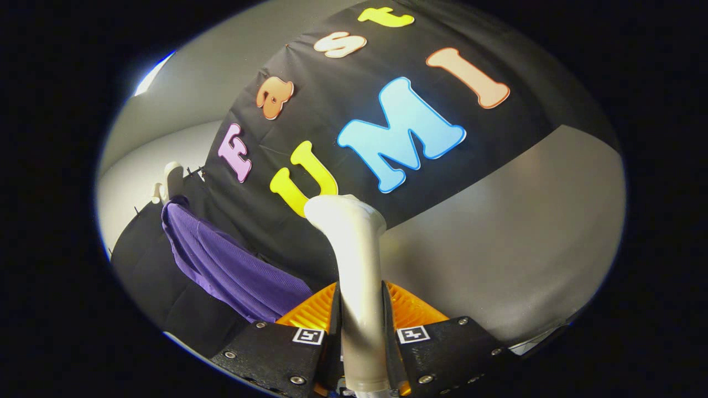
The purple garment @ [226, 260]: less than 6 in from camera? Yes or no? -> No
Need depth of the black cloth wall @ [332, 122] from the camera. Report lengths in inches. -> Approx. 23.2 in
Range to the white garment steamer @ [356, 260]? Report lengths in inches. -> Approx. 5.0 in
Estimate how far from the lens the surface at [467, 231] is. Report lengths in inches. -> Approx. 9.5 in
